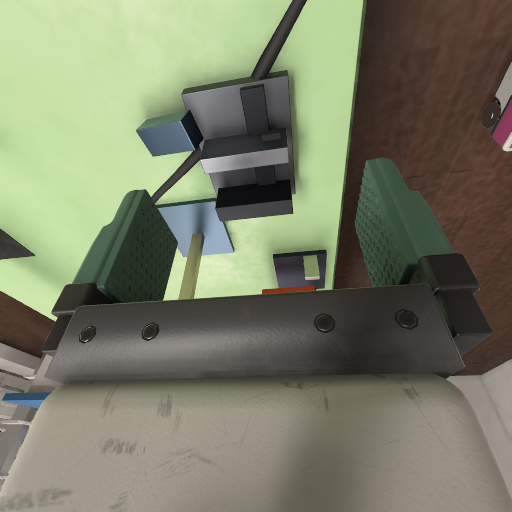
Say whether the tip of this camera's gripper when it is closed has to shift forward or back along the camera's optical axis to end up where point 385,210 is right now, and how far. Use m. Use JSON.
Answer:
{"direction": "back", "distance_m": 0.039}

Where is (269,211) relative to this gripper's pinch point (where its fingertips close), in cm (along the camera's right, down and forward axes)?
(2.8, -7.0, 43.2)

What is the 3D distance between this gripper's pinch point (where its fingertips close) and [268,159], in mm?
366

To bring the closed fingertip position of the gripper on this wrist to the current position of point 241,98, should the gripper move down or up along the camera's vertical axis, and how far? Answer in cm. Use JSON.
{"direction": "up", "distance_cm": 23.5}

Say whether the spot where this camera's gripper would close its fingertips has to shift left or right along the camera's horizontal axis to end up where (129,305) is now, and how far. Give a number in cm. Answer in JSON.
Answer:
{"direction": "left", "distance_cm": 3.5}

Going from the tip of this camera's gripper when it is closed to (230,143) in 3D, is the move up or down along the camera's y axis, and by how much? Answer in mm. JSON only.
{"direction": "up", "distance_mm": 180}

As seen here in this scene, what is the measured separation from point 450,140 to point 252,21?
1404mm

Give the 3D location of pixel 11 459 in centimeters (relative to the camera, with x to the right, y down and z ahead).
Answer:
(-274.2, 228.2, 301.3)

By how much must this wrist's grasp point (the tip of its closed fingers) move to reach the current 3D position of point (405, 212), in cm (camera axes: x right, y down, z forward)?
(4.8, 0.9, -4.3)

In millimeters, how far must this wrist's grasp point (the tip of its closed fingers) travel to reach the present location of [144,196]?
51

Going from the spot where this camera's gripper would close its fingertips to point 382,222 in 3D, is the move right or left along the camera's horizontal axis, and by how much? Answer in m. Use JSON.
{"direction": "right", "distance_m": 0.044}

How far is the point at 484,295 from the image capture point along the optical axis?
2564mm

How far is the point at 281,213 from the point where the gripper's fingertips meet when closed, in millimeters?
444

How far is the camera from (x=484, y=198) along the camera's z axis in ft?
5.400

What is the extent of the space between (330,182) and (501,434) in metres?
5.953

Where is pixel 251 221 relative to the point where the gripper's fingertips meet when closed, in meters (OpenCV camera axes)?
(-0.012, -0.069, 0.586)

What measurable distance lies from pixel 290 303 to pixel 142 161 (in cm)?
60.9

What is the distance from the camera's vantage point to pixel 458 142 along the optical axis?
4.482 ft

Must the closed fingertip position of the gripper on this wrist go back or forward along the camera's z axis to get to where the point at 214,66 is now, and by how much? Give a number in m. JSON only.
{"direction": "forward", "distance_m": 0.308}

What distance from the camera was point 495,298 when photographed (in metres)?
2.606
